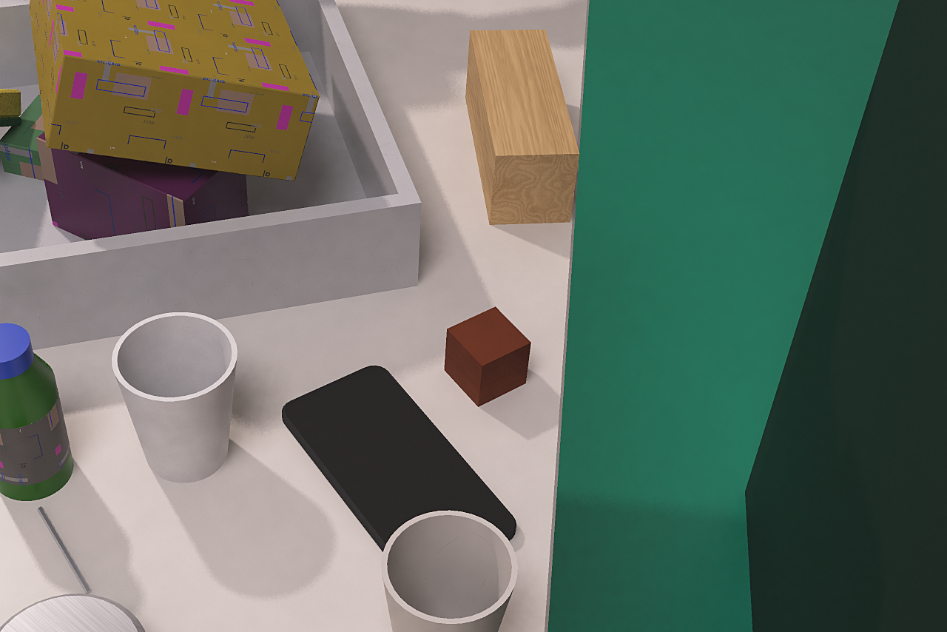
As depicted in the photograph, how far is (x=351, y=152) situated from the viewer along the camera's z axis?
1060mm

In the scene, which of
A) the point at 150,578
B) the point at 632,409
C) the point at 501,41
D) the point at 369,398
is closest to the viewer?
the point at 150,578

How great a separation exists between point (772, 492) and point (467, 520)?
0.916 metres

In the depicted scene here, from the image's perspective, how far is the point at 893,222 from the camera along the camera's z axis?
1195mm

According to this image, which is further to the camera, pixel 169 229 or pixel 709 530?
pixel 709 530

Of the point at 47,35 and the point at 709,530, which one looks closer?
the point at 47,35

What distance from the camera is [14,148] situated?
1.008m

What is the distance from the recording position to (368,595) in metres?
0.792

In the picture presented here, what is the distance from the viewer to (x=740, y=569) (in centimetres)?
166.5

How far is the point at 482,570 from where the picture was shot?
29.32 inches

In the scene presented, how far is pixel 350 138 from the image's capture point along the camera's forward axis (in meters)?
1.054

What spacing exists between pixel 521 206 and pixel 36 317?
344mm

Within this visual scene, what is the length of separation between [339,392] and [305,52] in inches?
15.08

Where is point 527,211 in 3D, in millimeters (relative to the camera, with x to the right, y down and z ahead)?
(39, -76, 1019)

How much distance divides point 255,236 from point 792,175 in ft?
4.809

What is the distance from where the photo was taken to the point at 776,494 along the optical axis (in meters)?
1.556

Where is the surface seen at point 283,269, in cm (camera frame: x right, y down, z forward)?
(-12.5, -3.0, 92.6)
